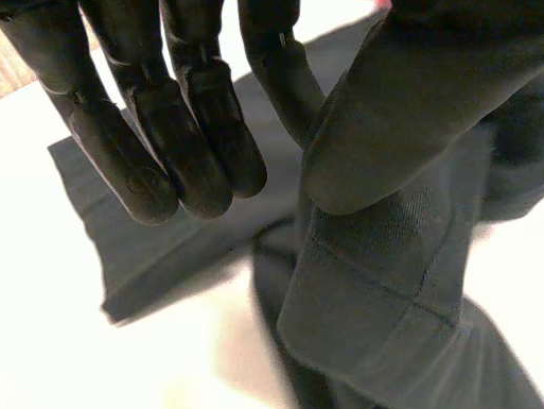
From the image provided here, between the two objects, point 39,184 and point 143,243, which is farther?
point 39,184

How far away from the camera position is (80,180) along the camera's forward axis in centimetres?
42.5

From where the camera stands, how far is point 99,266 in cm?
33.0

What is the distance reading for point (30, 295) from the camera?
0.32 m

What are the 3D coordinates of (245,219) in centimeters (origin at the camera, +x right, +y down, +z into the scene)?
(-2.1, 1.2, 32.6)

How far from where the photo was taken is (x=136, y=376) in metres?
0.25

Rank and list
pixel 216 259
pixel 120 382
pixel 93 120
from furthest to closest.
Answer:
pixel 216 259, pixel 120 382, pixel 93 120

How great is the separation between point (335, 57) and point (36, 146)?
0.38m

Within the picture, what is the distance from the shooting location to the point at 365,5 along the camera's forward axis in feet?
1.96

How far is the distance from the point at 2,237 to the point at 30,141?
0.18m

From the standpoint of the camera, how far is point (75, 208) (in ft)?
1.29

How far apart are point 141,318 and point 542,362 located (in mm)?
243

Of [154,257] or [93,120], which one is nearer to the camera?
[93,120]

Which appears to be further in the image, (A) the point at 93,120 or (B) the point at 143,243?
(B) the point at 143,243

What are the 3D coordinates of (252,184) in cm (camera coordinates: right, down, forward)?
(-0.6, -0.6, 13.6)

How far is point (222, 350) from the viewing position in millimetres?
257

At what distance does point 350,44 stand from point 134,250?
35.9cm

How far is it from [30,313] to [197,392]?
15.8 centimetres

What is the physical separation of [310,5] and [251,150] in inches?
23.13

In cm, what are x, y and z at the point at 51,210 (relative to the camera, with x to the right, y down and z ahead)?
(-21.7, 0.6, 39.8)

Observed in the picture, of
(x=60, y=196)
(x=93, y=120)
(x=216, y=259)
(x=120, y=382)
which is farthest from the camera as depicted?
(x=60, y=196)

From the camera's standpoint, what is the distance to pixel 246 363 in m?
0.25

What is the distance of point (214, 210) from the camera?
0.12 metres
